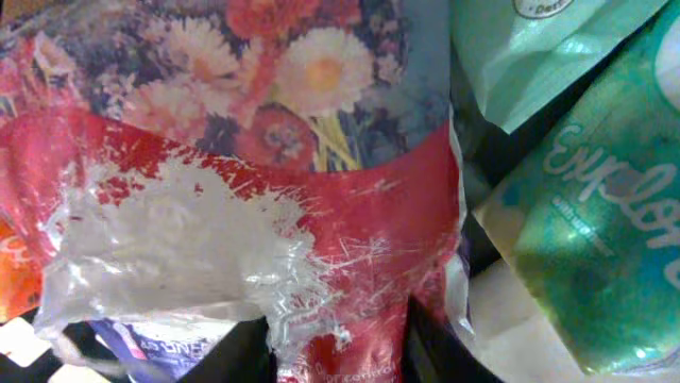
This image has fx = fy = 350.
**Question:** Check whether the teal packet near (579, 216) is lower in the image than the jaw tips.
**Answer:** No.

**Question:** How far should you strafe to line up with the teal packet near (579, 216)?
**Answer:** Roughly 2.2 inches to the right for the teal packet near (579, 216).

